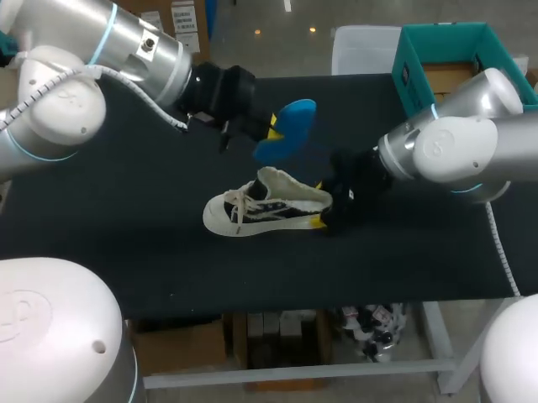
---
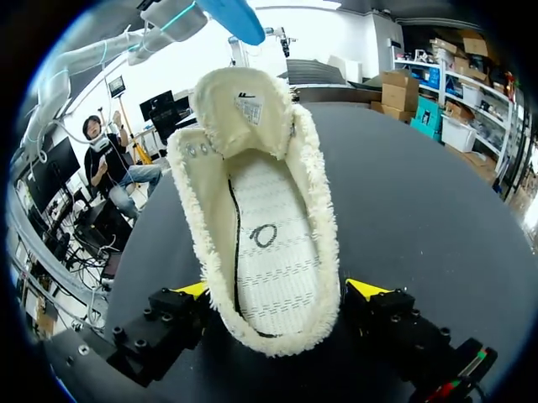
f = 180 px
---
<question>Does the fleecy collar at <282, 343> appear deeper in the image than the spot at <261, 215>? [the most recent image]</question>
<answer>no</answer>
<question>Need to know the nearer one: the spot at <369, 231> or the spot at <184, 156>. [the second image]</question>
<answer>spot at <184, 156></answer>
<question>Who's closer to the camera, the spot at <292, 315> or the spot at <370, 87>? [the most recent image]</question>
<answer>spot at <292, 315></answer>
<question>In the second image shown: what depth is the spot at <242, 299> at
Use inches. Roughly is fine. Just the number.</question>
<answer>4</answer>
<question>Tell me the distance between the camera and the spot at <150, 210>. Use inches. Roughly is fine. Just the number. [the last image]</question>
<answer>8</answer>
